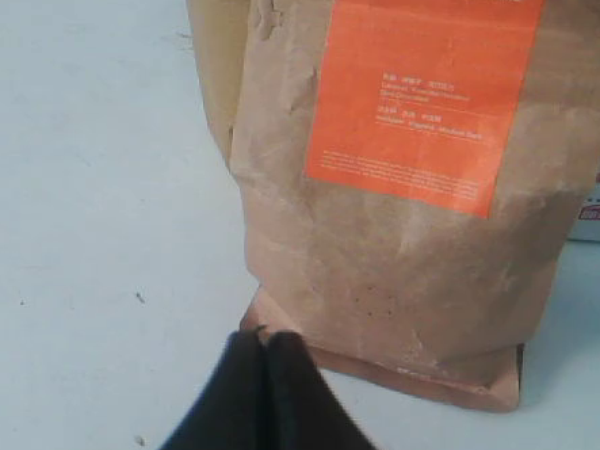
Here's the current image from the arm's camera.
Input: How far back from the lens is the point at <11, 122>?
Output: Around 43.5 cm.
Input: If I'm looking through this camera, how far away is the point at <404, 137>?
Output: Around 22.5 cm.
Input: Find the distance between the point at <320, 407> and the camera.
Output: Around 9.0 cm.
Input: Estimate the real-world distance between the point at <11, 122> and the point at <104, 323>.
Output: Around 20.2 cm.
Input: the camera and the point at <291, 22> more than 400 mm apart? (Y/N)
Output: N.
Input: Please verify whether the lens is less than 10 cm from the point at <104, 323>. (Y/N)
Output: N.
